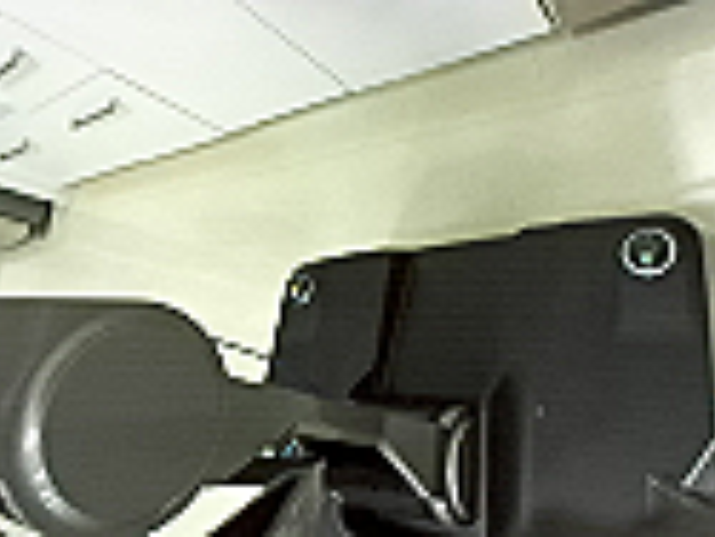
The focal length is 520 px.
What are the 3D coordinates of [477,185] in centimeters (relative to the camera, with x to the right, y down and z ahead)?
(24.3, -16.8, 102.5)

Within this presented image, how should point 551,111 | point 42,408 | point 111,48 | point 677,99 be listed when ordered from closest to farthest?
point 42,408, point 677,99, point 551,111, point 111,48

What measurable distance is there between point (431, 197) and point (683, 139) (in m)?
0.479

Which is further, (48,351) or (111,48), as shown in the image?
(111,48)

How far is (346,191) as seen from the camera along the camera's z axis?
1266 millimetres

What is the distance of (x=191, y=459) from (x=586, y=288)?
451 millimetres

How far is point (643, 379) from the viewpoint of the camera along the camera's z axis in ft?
1.670

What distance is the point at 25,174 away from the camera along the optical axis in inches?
85.69

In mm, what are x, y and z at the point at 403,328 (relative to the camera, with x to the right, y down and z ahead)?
(70, 90, 770)

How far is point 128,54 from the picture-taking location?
1.179 meters

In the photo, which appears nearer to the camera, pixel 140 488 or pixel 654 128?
pixel 140 488

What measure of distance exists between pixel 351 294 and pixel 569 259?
0.344 metres

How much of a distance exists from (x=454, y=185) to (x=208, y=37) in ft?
1.898

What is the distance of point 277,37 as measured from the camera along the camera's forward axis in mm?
1029

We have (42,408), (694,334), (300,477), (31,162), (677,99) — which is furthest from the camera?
(31,162)

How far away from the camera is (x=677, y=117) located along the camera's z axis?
812 mm

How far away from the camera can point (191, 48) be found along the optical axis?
1.118 m

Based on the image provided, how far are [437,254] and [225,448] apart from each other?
525 mm

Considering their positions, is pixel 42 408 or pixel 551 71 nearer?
pixel 42 408

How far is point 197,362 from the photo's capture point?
315mm

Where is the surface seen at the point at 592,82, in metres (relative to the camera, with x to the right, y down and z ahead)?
(0.432, -0.344, 0.915)

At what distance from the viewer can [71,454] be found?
26.5cm

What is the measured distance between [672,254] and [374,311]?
15.89 inches
